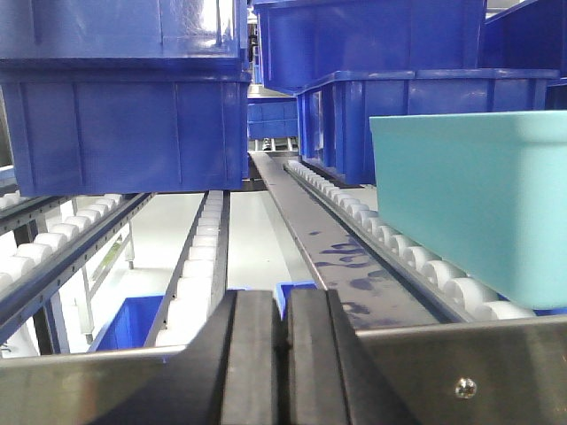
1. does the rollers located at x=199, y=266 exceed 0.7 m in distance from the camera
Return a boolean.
False
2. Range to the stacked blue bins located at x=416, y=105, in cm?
Around 64.7 cm.
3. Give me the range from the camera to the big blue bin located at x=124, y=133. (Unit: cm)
Around 60.8 cm.
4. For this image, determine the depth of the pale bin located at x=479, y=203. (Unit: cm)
Around 27.9 cm.
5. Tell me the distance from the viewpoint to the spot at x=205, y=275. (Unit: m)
Around 0.341 m.
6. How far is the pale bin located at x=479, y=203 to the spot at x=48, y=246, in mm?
Around 376 mm.
